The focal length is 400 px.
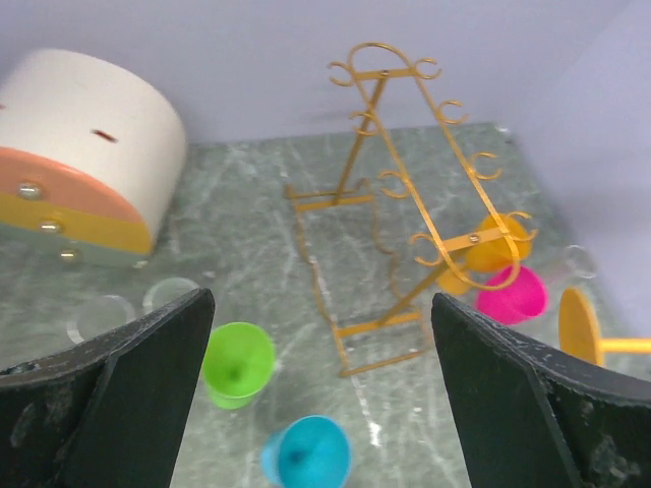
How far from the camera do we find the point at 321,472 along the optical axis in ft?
1.522

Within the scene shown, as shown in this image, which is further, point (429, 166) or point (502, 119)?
point (502, 119)

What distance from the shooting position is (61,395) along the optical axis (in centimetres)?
6.8

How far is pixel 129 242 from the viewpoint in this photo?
516 millimetres

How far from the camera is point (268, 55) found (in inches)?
25.32

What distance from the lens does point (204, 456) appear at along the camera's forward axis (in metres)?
0.533

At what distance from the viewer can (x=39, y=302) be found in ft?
1.865

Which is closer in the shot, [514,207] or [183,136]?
[183,136]

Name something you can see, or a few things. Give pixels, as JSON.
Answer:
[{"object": "rack", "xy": [407, 183]}]

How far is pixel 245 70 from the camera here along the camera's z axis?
0.655 m

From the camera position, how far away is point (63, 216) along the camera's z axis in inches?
18.76

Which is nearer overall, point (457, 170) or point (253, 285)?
point (253, 285)

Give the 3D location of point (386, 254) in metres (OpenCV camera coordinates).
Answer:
(0.116, 0.015, 0.755)

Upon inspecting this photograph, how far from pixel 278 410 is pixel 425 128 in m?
0.711

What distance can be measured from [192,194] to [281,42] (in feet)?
0.977

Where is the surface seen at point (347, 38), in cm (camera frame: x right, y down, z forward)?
(3.8, -34.8, 66.1)

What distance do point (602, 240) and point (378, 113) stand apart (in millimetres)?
568

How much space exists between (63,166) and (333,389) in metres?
0.465
